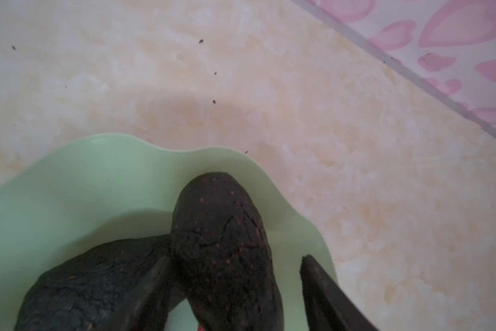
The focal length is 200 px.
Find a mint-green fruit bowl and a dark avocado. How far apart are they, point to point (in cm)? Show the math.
Mint-green fruit bowl: pixel (98, 193), depth ≈ 10.8 cm
Dark avocado: pixel (222, 257), depth ≈ 8.9 cm
Difference in the image plane ≈ 7.3 cm
Depth difference = 10.8 - 8.9 = 1.9 cm
Total distance = √(difference in the image plane² + depth difference²) = √(7.3² + 1.9²) = 7.5 cm
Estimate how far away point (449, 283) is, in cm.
23.8
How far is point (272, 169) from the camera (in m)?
0.189
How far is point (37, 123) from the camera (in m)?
0.143
